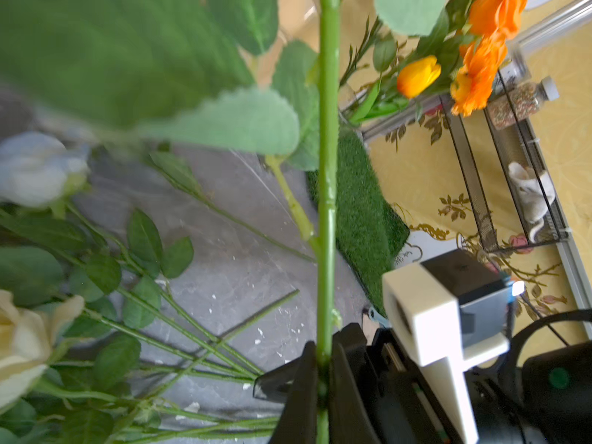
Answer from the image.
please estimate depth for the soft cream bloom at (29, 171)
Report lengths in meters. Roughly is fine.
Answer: Close to 0.20 meters.
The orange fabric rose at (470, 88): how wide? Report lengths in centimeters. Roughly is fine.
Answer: Something like 4 centimeters.
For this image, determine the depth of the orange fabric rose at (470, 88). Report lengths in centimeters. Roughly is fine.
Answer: I'd estimate 28 centimeters.
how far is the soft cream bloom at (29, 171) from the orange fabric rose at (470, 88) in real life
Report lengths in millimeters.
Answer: Close to 434 millimeters.
